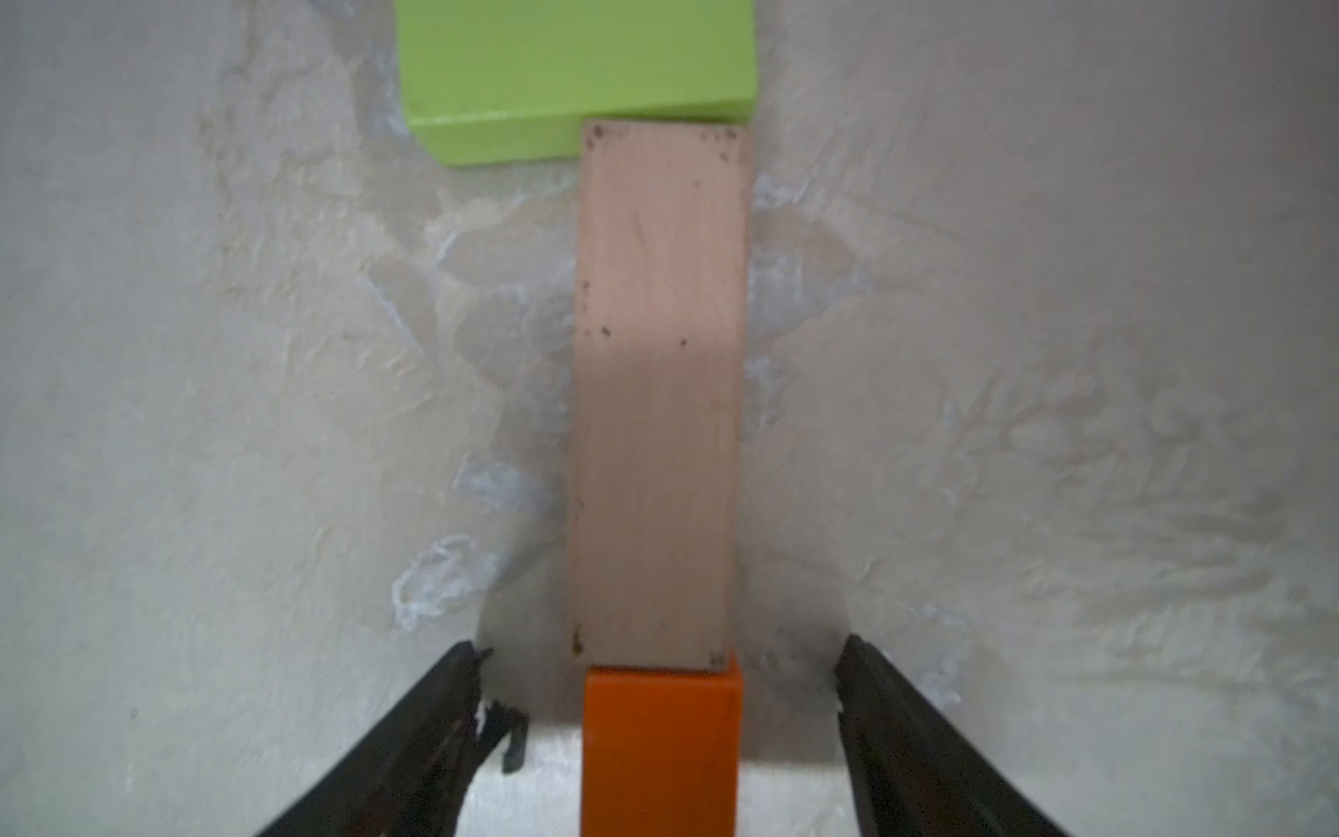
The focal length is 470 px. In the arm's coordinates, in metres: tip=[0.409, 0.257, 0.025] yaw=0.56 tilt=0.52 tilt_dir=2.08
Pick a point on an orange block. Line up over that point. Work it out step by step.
Orange block: pixel (662, 719)
Going straight down, the gripper lands at: (665, 683)
Gap right in the image: about -0.001 m
Gap up in the image: about -0.002 m
Image right, in the arm's axes = (cos(yaw), sin(yaw)) = (cos(0.56), sin(0.56)) = (0.847, 0.531)
Image up, in the arm's axes = (-sin(yaw), cos(yaw)) = (-0.531, 0.847)
Move = gap right * image right + gap up * image up = -0.001 * (0.847, 0.531) + (-0.002) * (-0.531, 0.847) = (0.000, -0.002) m
New position = tip + move = (0.409, 0.257) + (0.000, -0.002) = (0.409, 0.255) m
Distance to move = sqrt(0.000^2 + (-0.002)^2) = 0.002 m
Already lined up (within 0.02 m)? 0.002 < 0.02, so yes
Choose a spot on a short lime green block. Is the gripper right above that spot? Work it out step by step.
Short lime green block: pixel (509, 68)
Going straight down, the gripper lands at: (665, 683)
Gap right in the image: about -0.028 m
Gap up in the image: about 0.105 m
Image right, in the arm's axes = (cos(yaw), sin(yaw)) = (cos(0.56), sin(0.56)) = (0.847, 0.531)
Image up, in the arm's axes = (-sin(yaw), cos(yaw)) = (-0.531, 0.847)
Move = gap right * image right + gap up * image up = -0.028 * (0.847, 0.531) + 0.105 * (-0.531, 0.847) = (-0.079, 0.074) m
New position = tip + move = (0.409, 0.257) + (-0.079, 0.074) = (0.330, 0.331) m
Distance to move = sqrt((-0.079)^2 + 0.074^2) = 0.108 m
Lined up (within 0.02 m)? 0.108 >= 0.02, so no
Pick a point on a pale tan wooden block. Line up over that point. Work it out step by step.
Pale tan wooden block: pixel (667, 176)
Going straight down, the gripper lands at: (665, 683)
Gap right in the image: about -0.001 m
Gap up in the image: about 0.089 m
Image right, in the arm's axes = (cos(yaw), sin(yaw)) = (cos(0.56), sin(0.56)) = (0.847, 0.531)
Image up, in the arm's axes = (-sin(yaw), cos(yaw)) = (-0.531, 0.847)
Move = gap right * image right + gap up * image up = -0.001 * (0.847, 0.531) + 0.089 * (-0.531, 0.847) = (-0.048, 0.075) m
New position = tip + move = (0.409, 0.257) + (-0.048, 0.075) = (0.361, 0.332) m
Distance to move = sqrt((-0.048)^2 + 0.075^2) = 0.089 m
Already lined up (within 0.02 m)? 0.089 >= 0.02, so no
